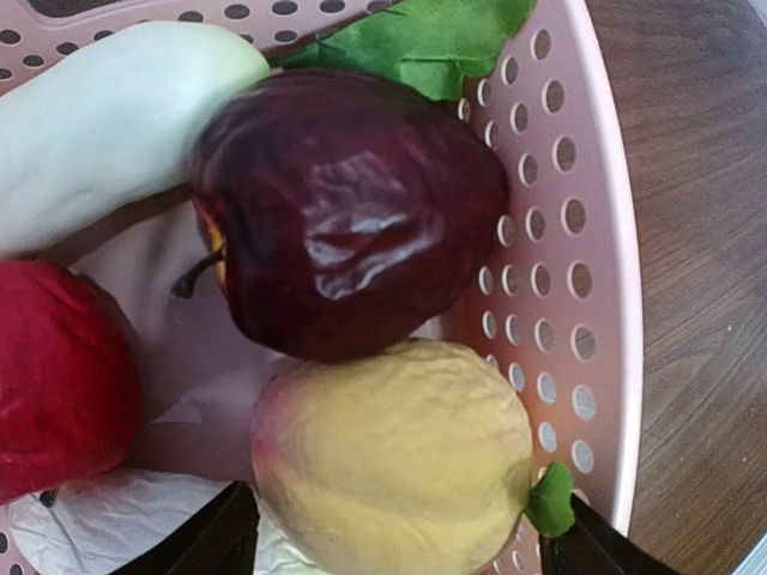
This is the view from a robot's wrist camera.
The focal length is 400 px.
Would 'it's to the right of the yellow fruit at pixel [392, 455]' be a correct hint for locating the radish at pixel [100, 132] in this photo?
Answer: No.
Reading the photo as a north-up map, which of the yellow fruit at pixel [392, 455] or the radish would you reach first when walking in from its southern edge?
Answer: The yellow fruit.
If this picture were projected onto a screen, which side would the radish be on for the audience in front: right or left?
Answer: Left.
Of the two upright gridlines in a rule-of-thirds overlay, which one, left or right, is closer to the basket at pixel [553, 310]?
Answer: Right.
